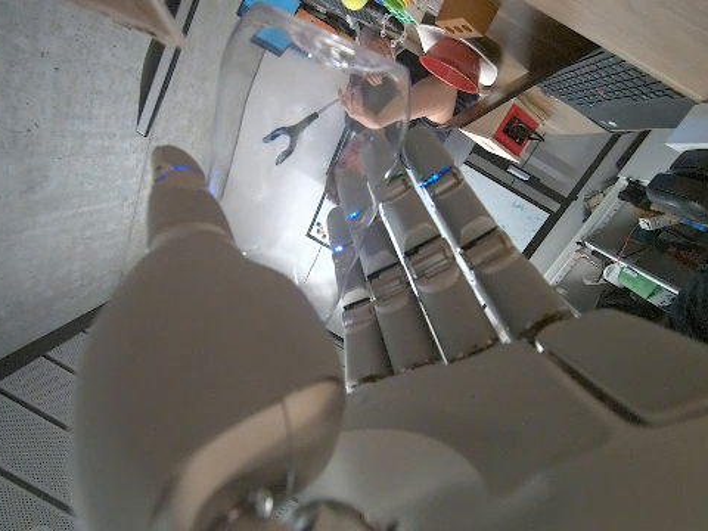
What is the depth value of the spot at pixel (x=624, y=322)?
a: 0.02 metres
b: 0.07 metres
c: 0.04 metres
b
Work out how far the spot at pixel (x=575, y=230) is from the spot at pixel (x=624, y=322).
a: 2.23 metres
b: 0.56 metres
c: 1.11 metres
a
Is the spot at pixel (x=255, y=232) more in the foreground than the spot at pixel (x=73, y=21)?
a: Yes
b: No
a
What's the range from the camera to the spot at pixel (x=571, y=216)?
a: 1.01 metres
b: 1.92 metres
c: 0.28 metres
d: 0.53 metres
b
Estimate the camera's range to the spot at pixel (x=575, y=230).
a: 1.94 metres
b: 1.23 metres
a
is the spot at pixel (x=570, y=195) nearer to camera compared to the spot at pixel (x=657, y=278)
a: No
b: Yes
a
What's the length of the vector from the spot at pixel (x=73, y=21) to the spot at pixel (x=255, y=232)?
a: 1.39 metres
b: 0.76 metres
a
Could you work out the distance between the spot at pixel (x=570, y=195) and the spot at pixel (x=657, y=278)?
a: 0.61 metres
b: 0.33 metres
a
